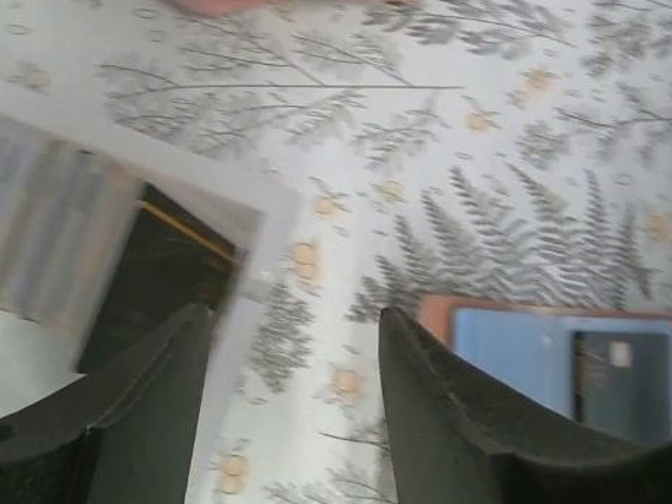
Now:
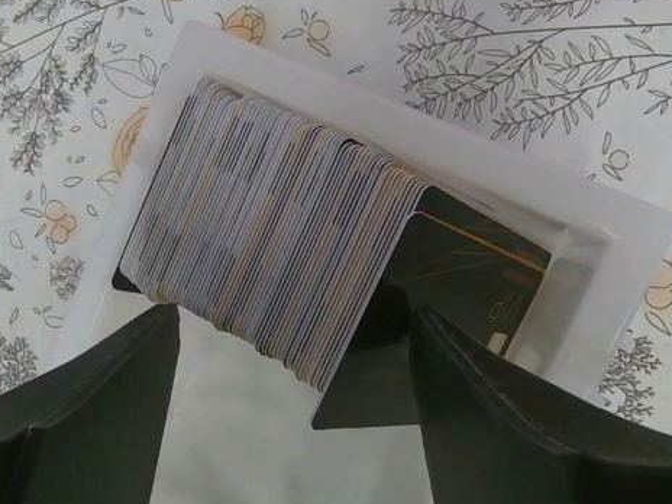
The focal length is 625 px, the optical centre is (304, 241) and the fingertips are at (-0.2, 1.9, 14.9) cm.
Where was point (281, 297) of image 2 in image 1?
[39, 269]
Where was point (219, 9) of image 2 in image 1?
out of view
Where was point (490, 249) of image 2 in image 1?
[191, 239]
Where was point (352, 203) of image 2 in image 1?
[91, 196]
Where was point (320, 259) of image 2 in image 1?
[69, 239]
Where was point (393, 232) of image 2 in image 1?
[123, 216]
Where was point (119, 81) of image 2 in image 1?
out of view
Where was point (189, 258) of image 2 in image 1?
out of view
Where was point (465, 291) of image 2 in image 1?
[176, 273]
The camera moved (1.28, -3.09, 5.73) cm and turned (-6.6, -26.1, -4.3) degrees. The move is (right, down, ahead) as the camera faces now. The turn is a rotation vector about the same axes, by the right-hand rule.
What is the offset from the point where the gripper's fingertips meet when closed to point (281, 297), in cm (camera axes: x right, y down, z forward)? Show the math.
Same point in image 1: (39, 269)
Lens distortion: small
Corrected for the turn = (39, 269) rotated by (6.6, 26.1, 4.3) degrees = (339, 188)
Disparity in y = 188 − 297 = -109 px
Pixels from centre = 188 − 241 = -53 px
Depth = (focal length × move down − pixels from centre × move ahead) ÷ disparity = (625 × (-3.09) − (-53) × 5.73) ÷ (-109) = (-1931.25 − (-303.69)) ÷ (-109) = -1627.56 ÷ (-109) = 14.9 cm
Right of the camera = (x − centre x) × depth ÷ focal length = (281 − 304) × 14.9 ÷ 625 = -0.5 cm
Down from the camera = (y − centre y) × depth ÷ focal length = (297 − 241) × 14.9 ÷ 625 = 1.3 cm
From the fingertips = (right, down, depth) − fingertips = (-0.5, 1.3, 14.9) − (-0.2, 1.9, 14.9) = (-0.3, -0.6, 0.0) cm
If I closed now, would that point be between the fingertips? yes
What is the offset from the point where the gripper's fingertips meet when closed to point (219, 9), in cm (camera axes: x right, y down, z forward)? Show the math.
Same point in image 1: out of view, so can't triangulate
Depth by eye ≈ 23.5 cm
Right of the camera = (x − centre x) × depth ÷ focal length = (219 − 304) × 23.5 ÷ 625 = -3.2 cm
Down from the camera = (y − centre y) × depth ÷ focal length = (9 − 241) × 23.5 ÷ 625 = -8.7 cm
From the fingertips = (right, down, depth) − fingertips = (-3.2, -8.7, 23.5) − (-0.2, 1.9, 14.9) = (-3.0, -10.6, 8.6) cm
If I closed now, would that point be between the fingertips? no
